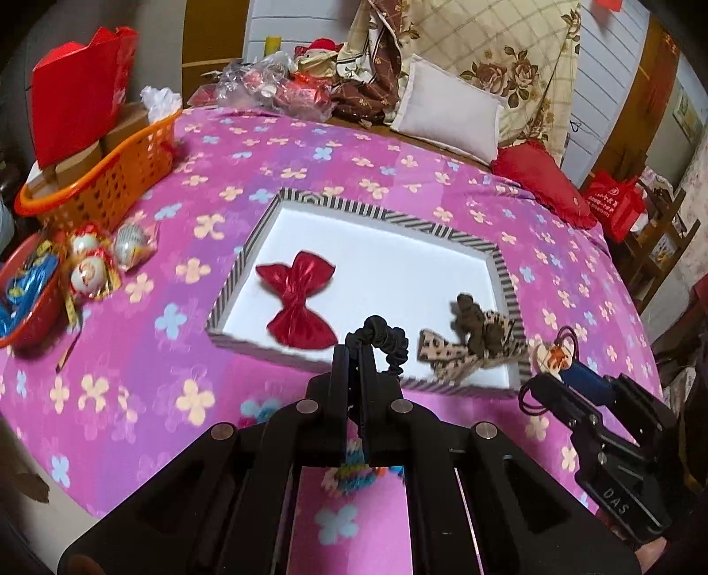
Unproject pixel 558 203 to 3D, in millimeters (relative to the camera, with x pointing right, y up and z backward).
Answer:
(656, 273, -645)

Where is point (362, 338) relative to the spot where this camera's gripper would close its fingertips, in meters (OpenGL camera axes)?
(0.006, 0.011, -0.001)

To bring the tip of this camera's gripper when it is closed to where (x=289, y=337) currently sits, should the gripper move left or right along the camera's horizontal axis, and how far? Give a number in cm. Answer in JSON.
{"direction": "left", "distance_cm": 5.5}

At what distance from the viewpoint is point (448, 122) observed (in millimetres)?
778

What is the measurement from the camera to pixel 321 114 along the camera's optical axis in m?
0.682

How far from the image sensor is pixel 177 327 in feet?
0.783

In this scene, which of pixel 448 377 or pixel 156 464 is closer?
pixel 156 464

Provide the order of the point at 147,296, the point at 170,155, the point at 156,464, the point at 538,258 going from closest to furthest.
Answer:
the point at 156,464, the point at 147,296, the point at 170,155, the point at 538,258

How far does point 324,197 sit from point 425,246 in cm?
15.8

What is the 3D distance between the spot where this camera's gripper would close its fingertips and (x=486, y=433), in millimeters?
78

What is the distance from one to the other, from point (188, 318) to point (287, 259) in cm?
13.5

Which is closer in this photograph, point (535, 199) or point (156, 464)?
point (156, 464)

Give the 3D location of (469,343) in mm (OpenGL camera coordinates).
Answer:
(127, -58, -268)

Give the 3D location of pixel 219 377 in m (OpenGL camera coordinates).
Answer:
(-0.120, -0.081, -0.221)

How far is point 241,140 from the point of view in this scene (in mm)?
505

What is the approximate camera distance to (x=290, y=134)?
1.846 feet

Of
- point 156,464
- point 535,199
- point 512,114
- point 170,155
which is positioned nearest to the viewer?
point 156,464

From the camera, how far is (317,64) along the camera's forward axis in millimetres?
736

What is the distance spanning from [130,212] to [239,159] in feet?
0.746

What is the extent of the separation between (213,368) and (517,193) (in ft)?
2.496

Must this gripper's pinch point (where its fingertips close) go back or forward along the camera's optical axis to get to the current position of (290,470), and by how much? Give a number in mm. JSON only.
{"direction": "back", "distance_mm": 76}

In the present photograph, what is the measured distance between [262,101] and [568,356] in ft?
3.096

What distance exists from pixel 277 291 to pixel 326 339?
6.8cm

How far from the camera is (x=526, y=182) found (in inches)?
27.13

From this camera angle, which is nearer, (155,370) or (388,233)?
(155,370)

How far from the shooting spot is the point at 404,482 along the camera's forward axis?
0.631ft

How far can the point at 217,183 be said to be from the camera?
0.397 meters
